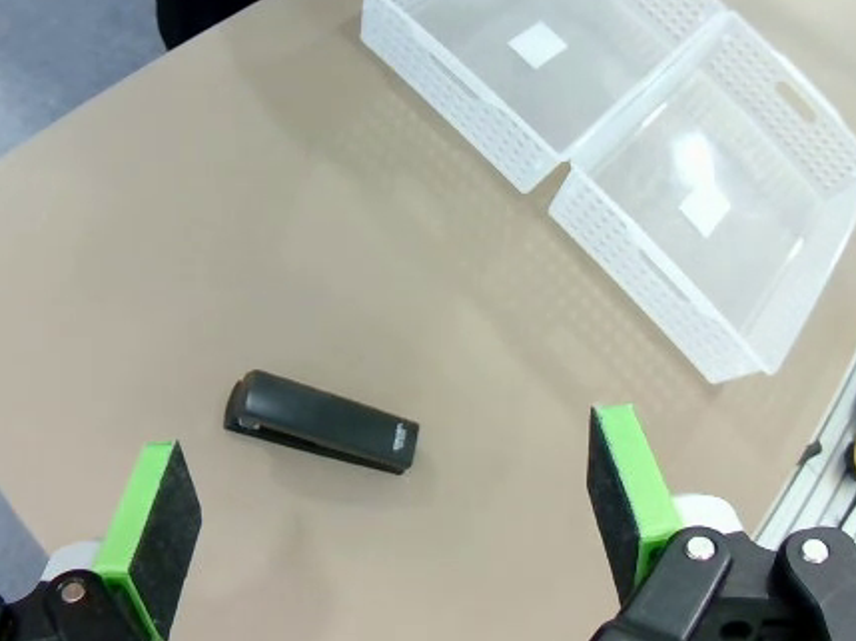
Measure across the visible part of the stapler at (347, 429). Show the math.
True size ≈ 11.7 cm
Edge pixels: (231, 397), (415, 448)
Apparent size = sqrt((415 - 231)^2 + (448 - 397)^2) = 191 px
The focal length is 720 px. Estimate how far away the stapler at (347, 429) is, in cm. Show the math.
Distance = focal length * true size / apparent size = 720 * 11.7 / 191 = 44.1 cm
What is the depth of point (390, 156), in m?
0.55
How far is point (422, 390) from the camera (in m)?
0.48
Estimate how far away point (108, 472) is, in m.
0.43
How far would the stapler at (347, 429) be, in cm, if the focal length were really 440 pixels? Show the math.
Distance = focal length * true size / apparent size = 440 * 11.7 / 191 = 27.0 cm
